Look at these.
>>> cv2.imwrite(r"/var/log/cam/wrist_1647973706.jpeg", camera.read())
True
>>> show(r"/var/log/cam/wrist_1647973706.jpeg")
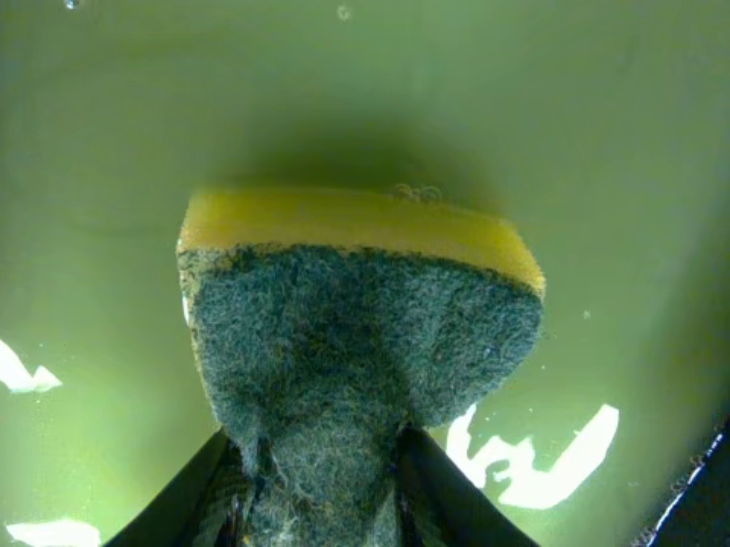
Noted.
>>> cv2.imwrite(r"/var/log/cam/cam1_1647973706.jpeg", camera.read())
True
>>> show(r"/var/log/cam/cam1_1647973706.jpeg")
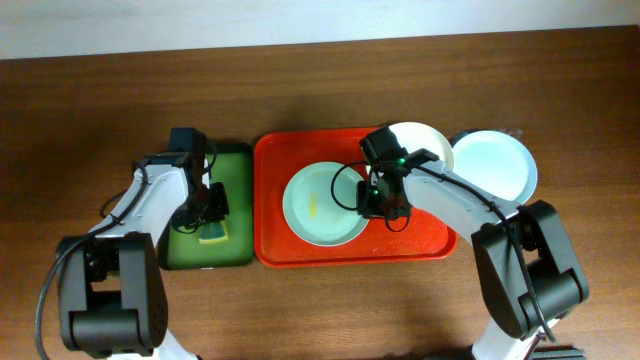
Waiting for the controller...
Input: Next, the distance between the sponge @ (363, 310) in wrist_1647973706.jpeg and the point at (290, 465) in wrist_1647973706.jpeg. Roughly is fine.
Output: roughly 3 cm
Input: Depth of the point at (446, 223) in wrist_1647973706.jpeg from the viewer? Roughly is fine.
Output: roughly 8 cm
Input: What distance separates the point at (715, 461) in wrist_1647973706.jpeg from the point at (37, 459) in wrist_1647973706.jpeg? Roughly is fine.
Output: roughly 15 cm
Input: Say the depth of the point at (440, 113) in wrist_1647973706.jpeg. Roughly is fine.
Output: roughly 8 cm
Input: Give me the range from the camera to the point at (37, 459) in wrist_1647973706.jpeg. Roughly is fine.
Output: roughly 11 cm
